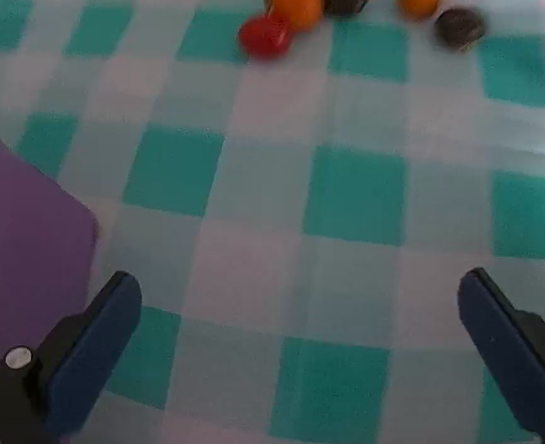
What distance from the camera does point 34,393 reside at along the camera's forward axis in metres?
0.065

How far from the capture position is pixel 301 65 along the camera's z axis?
9.87 inches

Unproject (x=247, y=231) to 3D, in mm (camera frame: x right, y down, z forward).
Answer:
(-14, 5, 220)

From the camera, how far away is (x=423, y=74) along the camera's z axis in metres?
0.242

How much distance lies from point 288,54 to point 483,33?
0.147 meters

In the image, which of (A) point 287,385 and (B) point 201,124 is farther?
(B) point 201,124

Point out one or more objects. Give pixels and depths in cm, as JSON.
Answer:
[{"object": "teal-and-white checked plastic tablecloth", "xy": [353, 193], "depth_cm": 22.1}]

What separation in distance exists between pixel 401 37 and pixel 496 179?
12.6 centimetres

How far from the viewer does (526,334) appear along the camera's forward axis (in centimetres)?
7.3

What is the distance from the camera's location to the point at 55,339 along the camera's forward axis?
0.080m

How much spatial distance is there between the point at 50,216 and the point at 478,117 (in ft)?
0.872

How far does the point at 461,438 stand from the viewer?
0.174m

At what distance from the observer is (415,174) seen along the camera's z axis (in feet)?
0.725

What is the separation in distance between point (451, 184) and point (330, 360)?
125 millimetres

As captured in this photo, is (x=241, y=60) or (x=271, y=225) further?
(x=241, y=60)

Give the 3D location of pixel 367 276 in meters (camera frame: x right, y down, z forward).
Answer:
(0.051, 0.031, 0.206)

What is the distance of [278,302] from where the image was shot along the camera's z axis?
0.677 feet

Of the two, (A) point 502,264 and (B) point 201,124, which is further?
(B) point 201,124
